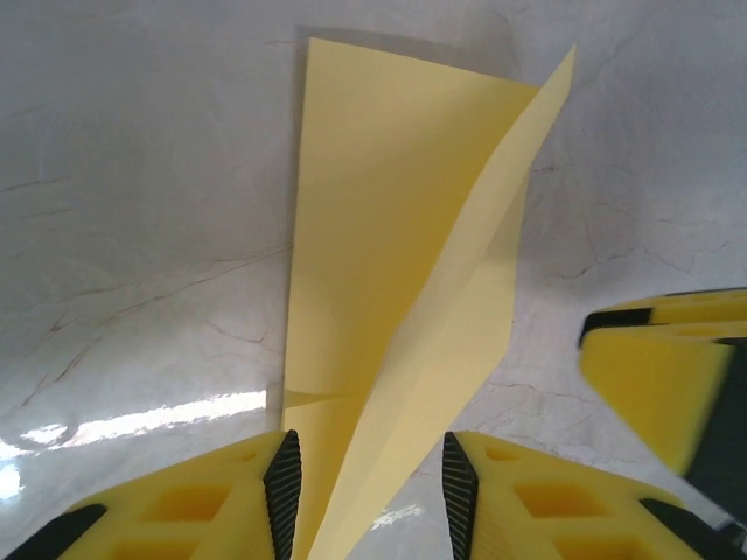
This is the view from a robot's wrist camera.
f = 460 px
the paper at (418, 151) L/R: right
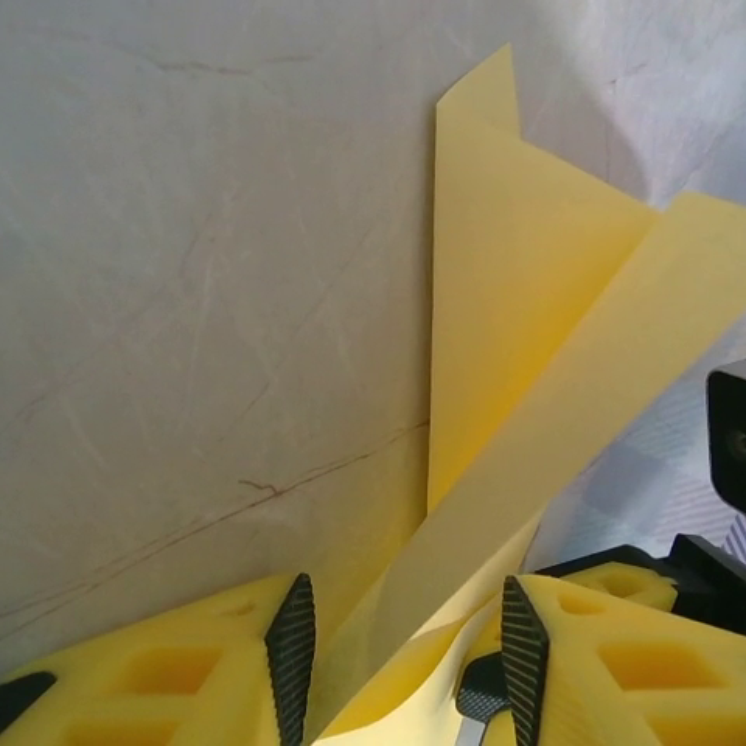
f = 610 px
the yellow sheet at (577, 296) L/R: right
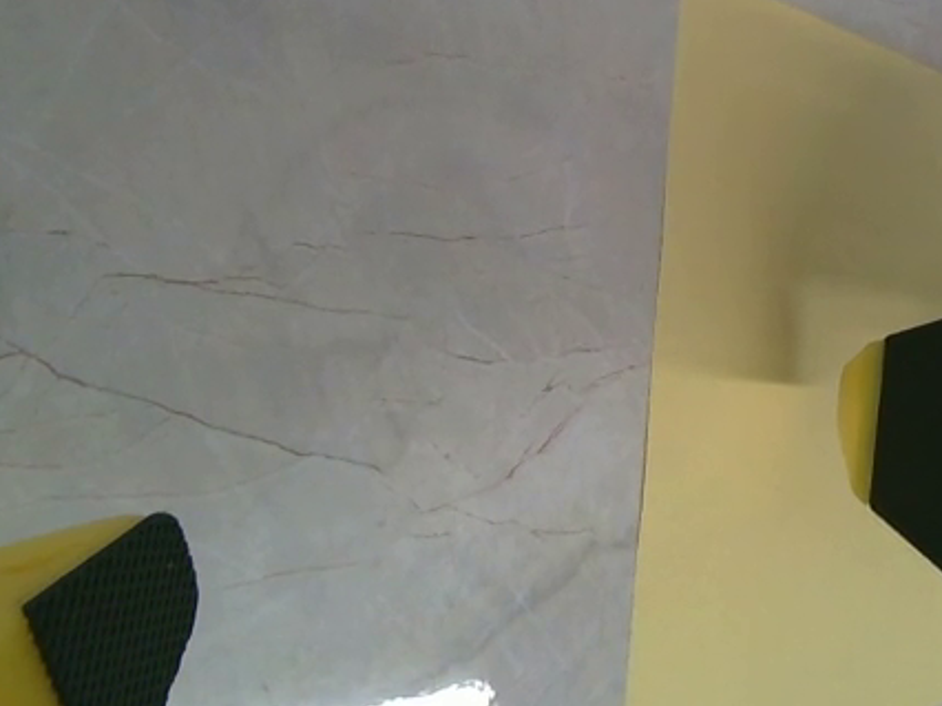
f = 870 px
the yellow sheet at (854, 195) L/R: right
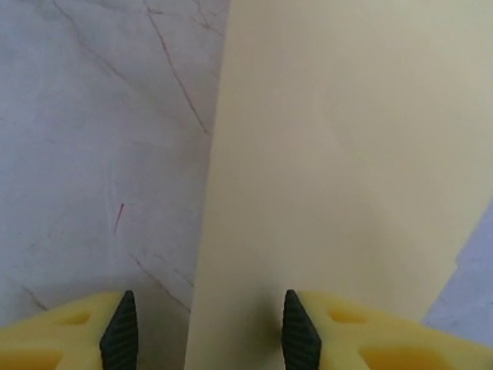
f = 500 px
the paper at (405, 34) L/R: right
